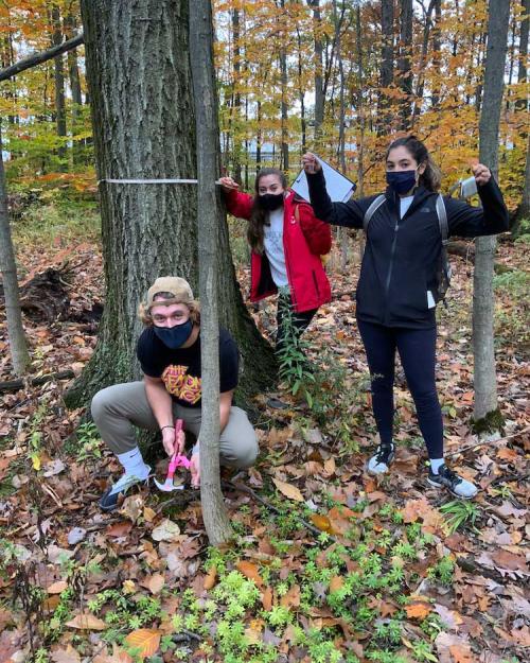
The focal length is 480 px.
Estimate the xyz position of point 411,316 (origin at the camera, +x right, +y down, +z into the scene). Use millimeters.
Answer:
(900, -91, 2973)

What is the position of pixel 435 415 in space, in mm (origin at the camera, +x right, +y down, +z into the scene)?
(1091, 537, 3109)

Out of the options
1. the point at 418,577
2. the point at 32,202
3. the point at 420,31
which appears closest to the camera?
the point at 418,577

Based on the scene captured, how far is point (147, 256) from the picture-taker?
3268 mm

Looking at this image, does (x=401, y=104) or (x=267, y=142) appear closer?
(x=401, y=104)

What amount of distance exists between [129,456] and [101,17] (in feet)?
8.96

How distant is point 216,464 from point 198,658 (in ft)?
2.79

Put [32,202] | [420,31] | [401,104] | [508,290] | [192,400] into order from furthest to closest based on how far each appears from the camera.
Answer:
[420,31]
[32,202]
[401,104]
[508,290]
[192,400]

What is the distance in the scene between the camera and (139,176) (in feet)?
10.3

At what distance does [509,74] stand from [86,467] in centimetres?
2004

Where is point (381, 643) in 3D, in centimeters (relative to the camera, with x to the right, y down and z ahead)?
(53, 143, 222)

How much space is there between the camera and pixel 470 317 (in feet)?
19.9

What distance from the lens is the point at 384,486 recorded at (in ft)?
10.5

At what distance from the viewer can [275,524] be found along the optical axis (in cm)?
285

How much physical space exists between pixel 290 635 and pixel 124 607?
0.82 m

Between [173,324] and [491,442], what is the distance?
2451mm

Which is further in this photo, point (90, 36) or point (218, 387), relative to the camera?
point (90, 36)

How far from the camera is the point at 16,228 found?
11094mm

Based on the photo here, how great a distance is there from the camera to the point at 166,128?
3.10 meters

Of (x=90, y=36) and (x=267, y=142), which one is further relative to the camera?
(x=267, y=142)

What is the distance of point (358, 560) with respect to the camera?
8.50 ft

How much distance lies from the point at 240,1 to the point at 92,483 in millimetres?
10892

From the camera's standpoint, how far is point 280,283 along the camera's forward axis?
12.8ft
